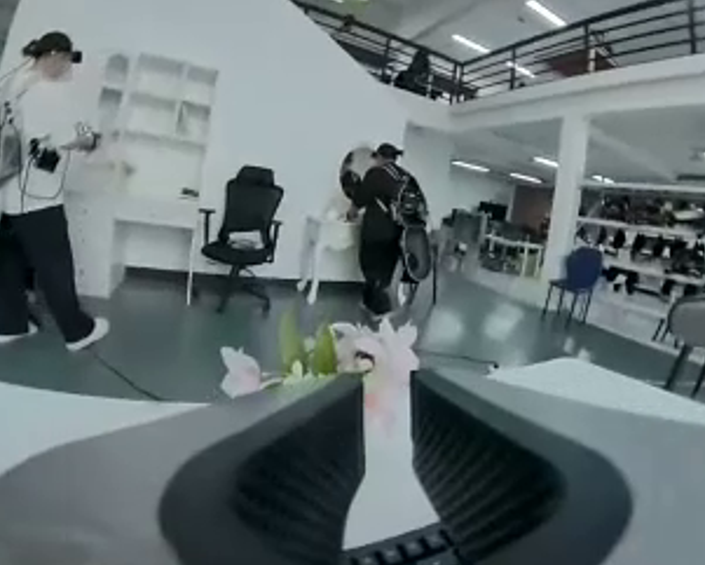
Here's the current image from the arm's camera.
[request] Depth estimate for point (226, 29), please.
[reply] Approx. 2.33 m
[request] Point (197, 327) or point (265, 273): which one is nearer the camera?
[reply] Point (197, 327)
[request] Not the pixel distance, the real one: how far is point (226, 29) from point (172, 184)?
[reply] Approx. 1.36 m
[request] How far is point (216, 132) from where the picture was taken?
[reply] Approx. 2.59 m
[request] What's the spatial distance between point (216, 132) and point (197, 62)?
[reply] Approx. 0.60 m
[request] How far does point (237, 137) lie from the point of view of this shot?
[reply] Approx. 2.67 m
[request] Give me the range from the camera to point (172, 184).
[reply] Approx. 2.58 m
